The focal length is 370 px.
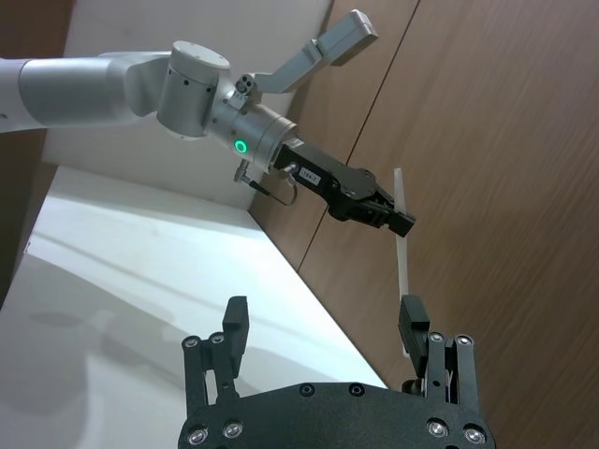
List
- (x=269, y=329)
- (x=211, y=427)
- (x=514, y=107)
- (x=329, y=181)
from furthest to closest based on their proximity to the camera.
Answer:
1. (x=269, y=329)
2. (x=514, y=107)
3. (x=329, y=181)
4. (x=211, y=427)

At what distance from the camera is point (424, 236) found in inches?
22.52

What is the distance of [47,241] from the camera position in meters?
0.572

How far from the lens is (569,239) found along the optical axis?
40.6 cm

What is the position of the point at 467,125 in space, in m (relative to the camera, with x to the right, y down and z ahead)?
(0.245, -0.146, 0.540)

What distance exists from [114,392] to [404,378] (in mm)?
394

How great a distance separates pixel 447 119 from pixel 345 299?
0.361m

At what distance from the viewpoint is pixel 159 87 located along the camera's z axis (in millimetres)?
385

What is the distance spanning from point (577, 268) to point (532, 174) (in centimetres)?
12.5

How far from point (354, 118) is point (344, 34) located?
1.604 feet

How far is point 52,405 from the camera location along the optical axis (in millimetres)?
340

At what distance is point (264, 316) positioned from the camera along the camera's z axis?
0.619 meters

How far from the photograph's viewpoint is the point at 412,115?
637mm

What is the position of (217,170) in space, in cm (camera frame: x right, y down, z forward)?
(-23.8, -15.4, 104.9)

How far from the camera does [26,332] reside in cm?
40.5

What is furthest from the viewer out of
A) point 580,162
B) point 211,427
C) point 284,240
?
point 284,240

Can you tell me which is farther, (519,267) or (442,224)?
(442,224)

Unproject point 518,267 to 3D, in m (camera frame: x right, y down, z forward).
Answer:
(0.265, 0.053, 0.446)

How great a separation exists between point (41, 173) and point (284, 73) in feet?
2.560

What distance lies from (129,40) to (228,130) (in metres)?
0.659

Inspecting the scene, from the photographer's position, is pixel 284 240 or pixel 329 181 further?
pixel 284 240

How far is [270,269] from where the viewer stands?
0.800 meters

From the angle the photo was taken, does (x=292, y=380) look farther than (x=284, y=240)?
No
